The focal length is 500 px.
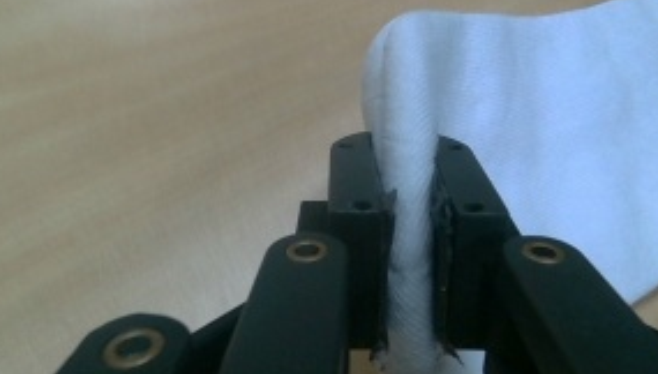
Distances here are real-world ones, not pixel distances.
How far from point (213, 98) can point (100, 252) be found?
57 millimetres

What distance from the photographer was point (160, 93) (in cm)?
16.0

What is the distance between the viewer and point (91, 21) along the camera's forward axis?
6.66 inches

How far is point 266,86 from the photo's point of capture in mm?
165

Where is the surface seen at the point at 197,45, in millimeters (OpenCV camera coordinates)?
(-43, -47, 169)

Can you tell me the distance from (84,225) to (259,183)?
0.05 meters

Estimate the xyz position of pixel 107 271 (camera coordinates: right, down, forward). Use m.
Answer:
(-0.058, 0.022, 0.136)

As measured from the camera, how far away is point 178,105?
6.25 inches

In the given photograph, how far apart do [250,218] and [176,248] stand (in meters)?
0.02

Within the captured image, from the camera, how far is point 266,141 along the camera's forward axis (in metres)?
0.16

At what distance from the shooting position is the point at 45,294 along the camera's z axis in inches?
5.21

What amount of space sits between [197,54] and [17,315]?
9.1 cm

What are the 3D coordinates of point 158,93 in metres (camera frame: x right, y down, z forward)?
(-0.053, -0.029, 0.160)

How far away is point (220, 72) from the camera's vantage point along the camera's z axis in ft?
0.54

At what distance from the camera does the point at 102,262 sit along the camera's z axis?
0.448 feet

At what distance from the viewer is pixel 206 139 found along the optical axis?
0.15 m

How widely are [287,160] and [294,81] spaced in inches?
1.16

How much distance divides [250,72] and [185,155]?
0.118 ft
